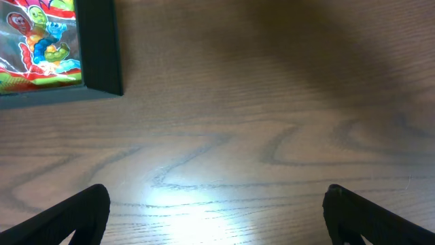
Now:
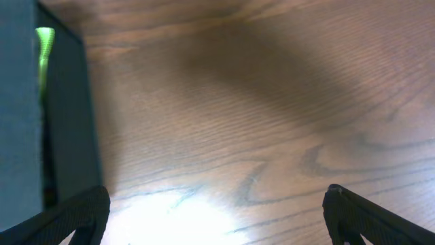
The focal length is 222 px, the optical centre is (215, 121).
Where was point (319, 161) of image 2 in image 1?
[351, 135]
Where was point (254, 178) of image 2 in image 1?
[282, 139]
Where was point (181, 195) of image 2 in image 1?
[209, 143]
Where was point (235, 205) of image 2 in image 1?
[260, 160]
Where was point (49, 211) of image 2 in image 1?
on the gripper
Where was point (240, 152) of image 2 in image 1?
[273, 111]
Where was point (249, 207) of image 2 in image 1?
[272, 166]
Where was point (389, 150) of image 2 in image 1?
[430, 137]
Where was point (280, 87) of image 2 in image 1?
[325, 54]
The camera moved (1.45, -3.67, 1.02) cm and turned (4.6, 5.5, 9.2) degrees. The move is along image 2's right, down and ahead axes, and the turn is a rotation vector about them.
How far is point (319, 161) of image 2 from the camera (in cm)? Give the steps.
Match in image 1: (351, 135)
Lens distortion: small
Without the rotation = (351, 135) rotated by (-4.6, -5.5, -9.2) degrees = (326, 132)
Shift in y = 132 - 161 = -29 px
Pixels from centre = 132 - 121 = 11 px
Depth = (focal length * move down - pixels from centre * move ahead) / shift = (222 * (-3.67) - 11 * 1.02) / (-29) = (-814.74 - 11.22) / (-29) = -825.96 / (-29) = 28.5 cm
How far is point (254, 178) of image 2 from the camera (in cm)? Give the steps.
Match in image 1: (282, 139)
Lens distortion: small
Without the rotation = (282, 139) rotated by (-4.6, -5.5, -9.2) degrees = (263, 147)
Shift in y = 147 - 178 = -31 px
Pixels from centre = 147 - 121 = 26 px
Depth = (focal length * move down - pixels from centre * move ahead) / shift = (222 * (-3.67) - 26 * 1.02) / (-31) = (-814.74 - 26.52) / (-31) = -841.26 / (-31) = 27.1 cm
